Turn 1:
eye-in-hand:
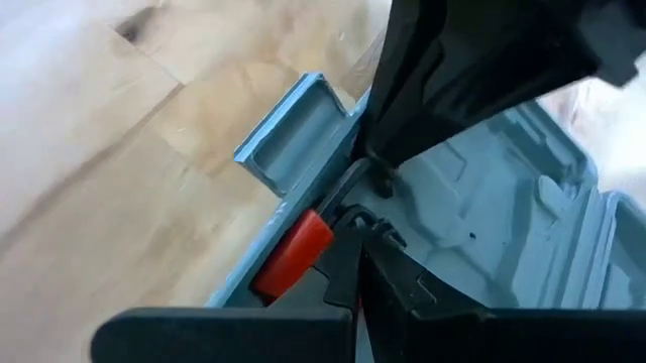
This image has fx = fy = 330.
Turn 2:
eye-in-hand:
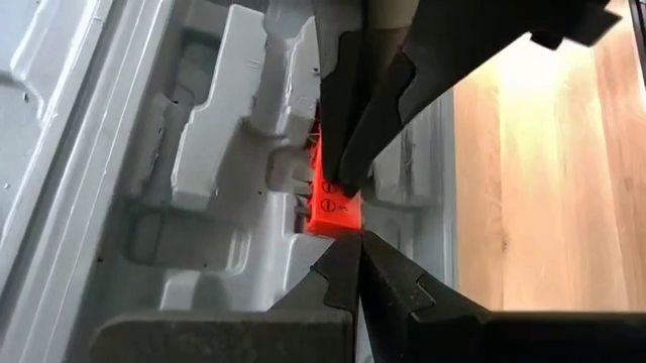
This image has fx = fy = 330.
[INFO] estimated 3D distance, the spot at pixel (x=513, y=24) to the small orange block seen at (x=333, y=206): 75 millimeters
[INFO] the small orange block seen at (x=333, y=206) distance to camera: 117 millimeters
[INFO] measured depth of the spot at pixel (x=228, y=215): 113 millimeters
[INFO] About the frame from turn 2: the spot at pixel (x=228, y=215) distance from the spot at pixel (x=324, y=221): 33 millimeters
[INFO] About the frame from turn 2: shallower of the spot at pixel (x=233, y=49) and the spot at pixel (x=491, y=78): the spot at pixel (x=233, y=49)
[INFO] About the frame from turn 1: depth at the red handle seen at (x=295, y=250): 101 millimeters
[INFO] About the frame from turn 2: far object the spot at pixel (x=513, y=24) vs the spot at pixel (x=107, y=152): the spot at pixel (x=107, y=152)
